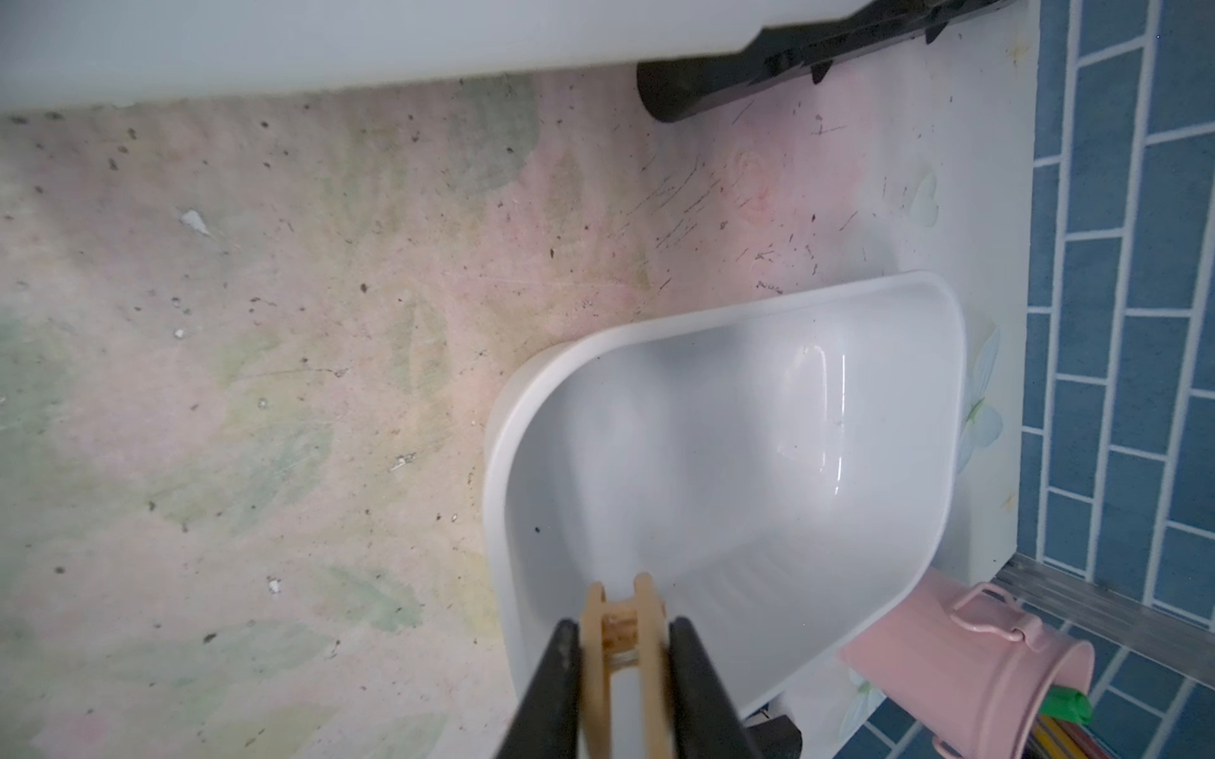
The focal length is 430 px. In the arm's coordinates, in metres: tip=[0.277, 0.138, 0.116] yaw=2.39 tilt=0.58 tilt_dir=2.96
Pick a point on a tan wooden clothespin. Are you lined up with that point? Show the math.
Tan wooden clothespin: pixel (595, 630)
Where the gripper would land: (501, 481)
Gap right in the picture ≈ -0.009 m (as if seen from straight overhead; perspective puts the point's pixel right of the landing spot)
Gap up in the picture ≈ 0.008 m (as if seen from straight overhead; perspective puts the point's pixel below the landing spot)
Picture right, in the arm's axes = (cos(yaw), sin(yaw)) = (cos(2.39), sin(2.39)) = (-0.731, 0.683)
Picture up, in the arm's axes = (-sin(yaw), cos(yaw)) = (-0.683, -0.731)
Move = gap right · picture right + gap up · picture up = -0.009 · (-0.731, 0.683) + 0.008 · (-0.683, -0.731) = (0.001, -0.012) m
Target = tip + move = (0.277, 0.138) + (0.001, -0.012) = (0.278, 0.126) m
Length of the move = √(0.001² + (-0.012)²) = 0.012 m
Lined up (within 0.02 m)? 0.012 < 0.02, so yes
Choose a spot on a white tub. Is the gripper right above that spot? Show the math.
White tub: pixel (722, 459)
Where the gripper would land: (501, 481)
Gap right in the picture ≈ 0.118 m
Gap up in the picture ≈ -0.006 m (as if seen from straight overhead; perspective puts the point's pixel above the landing spot)
Picture right, in the arm's axes = (cos(yaw), sin(yaw)) = (cos(2.39), sin(2.39)) = (-0.731, 0.683)
Picture up, in the arm's axes = (-sin(yaw), cos(yaw)) = (-0.683, -0.731)
Move = gap right · picture right + gap up · picture up = 0.118 · (-0.731, 0.683) + (-0.006) · (-0.683, -0.731) = (-0.082, 0.085) m
Target = tip + move = (0.277, 0.138) + (-0.082, 0.085) = (0.195, 0.223) m
Length of the move = √((-0.082)² + 0.085²) = 0.118 m
Lined up (within 0.02 m)? 0.118 ≥ 0.02, so no
